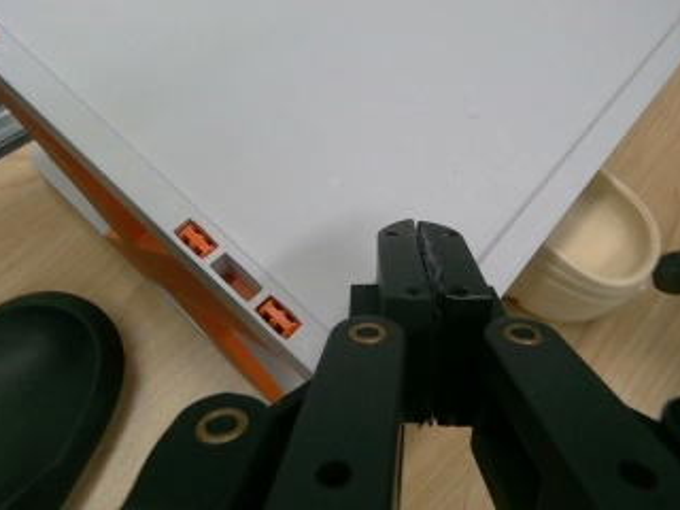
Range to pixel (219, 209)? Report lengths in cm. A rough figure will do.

around 12 cm

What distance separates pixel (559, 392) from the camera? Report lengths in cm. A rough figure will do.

around 6 cm

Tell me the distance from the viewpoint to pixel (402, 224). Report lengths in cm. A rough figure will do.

around 10 cm

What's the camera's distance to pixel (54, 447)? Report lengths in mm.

around 221 mm

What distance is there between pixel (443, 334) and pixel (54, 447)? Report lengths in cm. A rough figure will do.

around 22 cm

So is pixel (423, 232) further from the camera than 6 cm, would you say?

yes

